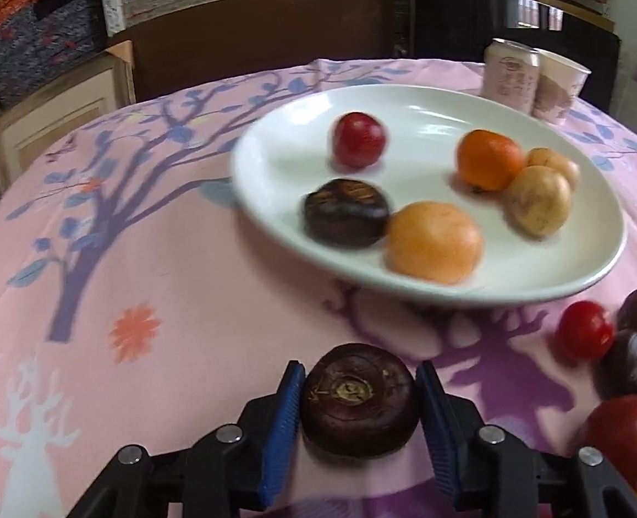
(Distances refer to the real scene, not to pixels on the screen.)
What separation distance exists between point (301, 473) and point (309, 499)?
1.0cm

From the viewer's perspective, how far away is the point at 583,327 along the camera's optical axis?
10.8 cm

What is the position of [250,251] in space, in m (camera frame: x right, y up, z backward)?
(-0.038, 0.005, -0.185)

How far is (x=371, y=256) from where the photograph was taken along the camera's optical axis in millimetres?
162

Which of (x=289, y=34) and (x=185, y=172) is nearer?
(x=185, y=172)

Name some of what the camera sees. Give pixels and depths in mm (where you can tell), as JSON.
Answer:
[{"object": "red fruit", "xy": [359, 140], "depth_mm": 206}, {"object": "dark water chestnut", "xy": [346, 212]}, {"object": "white plate", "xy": [276, 184], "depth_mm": 205}, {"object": "pale orange fruit", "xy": [433, 243], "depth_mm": 134}]

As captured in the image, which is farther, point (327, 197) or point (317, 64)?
point (317, 64)

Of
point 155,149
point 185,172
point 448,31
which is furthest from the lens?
point 448,31

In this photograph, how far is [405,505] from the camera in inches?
3.64

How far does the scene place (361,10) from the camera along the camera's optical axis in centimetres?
85.0

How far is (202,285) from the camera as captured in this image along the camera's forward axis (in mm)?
170

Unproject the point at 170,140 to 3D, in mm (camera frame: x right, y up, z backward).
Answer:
(-150, 119, -303)

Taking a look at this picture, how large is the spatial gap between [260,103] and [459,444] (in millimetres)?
369

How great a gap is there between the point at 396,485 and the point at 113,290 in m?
0.179

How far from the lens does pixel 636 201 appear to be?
8.00 inches

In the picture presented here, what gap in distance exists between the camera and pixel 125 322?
158 millimetres

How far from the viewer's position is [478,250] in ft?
0.456

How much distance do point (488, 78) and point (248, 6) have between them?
84.8 cm
